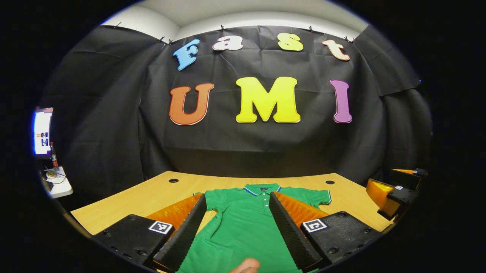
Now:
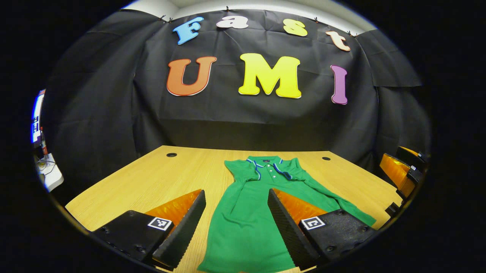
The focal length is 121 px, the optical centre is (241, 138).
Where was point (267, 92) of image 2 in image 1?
[264, 119]
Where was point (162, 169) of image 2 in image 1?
[162, 193]
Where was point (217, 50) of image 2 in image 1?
[214, 76]
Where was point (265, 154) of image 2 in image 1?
[265, 181]
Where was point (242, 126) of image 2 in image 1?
[241, 154]
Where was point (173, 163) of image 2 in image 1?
[174, 188]
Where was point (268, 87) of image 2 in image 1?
[265, 113]
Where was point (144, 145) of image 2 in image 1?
[151, 169]
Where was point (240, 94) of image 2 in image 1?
[238, 123]
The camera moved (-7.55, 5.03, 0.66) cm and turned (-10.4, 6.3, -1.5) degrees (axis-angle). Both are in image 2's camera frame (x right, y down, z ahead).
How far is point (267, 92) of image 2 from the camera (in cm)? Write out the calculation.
In image 1: (264, 119)
Lens distortion: too large to triangulate
Depth by eye ≈ 57.2 cm
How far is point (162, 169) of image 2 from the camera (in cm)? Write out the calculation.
In image 1: (162, 193)
Lens distortion: too large to triangulate
Depth by eye ≈ 38.1 cm
